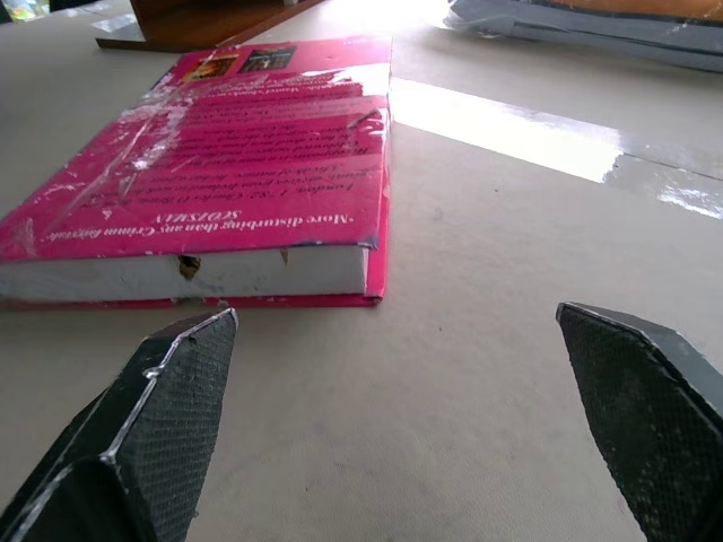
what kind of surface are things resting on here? a flat, pale grey-beige surface
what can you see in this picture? a worn pink hardcover book lies on a pale surface, with two dark gripper fingers in the foreground and a few partly visible items at the back.
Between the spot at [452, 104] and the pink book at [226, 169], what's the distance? Approximately 17.1 cm
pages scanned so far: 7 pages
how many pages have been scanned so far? 7 pages have been scanned so far.
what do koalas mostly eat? koalas mostly eat eucalyptus leaves.
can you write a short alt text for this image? a gripper's two dark fingers open near a pink book on a pale surface.
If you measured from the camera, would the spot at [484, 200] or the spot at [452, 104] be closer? The spot at [484, 200]
